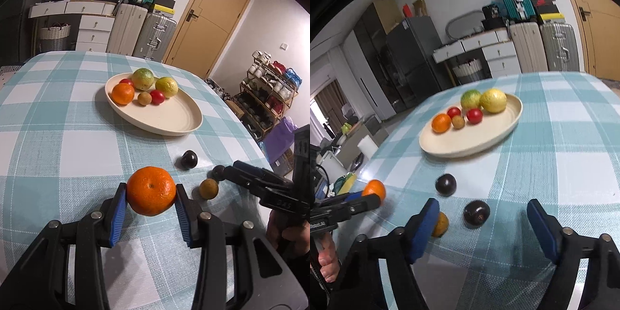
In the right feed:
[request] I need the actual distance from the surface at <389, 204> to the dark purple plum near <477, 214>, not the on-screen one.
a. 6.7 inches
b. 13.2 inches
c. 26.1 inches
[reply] a
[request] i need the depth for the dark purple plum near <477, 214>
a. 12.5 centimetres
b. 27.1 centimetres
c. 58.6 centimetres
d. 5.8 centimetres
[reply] a
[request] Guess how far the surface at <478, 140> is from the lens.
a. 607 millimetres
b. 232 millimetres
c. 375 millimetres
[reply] b
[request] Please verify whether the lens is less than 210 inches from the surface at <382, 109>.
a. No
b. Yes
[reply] b
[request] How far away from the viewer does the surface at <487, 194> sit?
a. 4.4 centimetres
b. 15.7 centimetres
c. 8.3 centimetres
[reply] b
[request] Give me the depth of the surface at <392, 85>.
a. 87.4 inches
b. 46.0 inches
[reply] a
